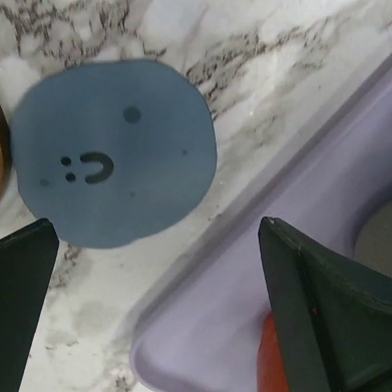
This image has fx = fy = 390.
Q1. Tell me how wide the grey-blue coaster seen at (113, 153) is.
A1. 8.3 cm

